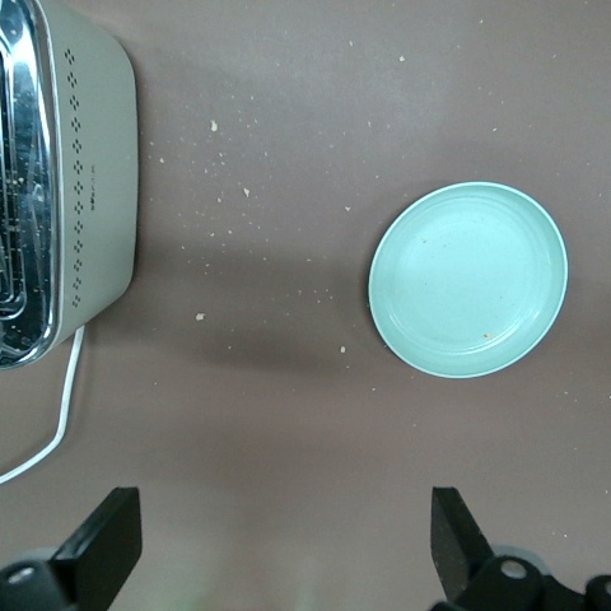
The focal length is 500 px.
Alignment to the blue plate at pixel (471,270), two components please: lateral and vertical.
164 mm right, 73 mm up.

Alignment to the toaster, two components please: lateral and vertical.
159 mm left, 139 mm up.

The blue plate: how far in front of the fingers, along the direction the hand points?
342 mm.

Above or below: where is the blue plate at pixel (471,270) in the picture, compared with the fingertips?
Above.

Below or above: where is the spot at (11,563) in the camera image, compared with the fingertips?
Below.

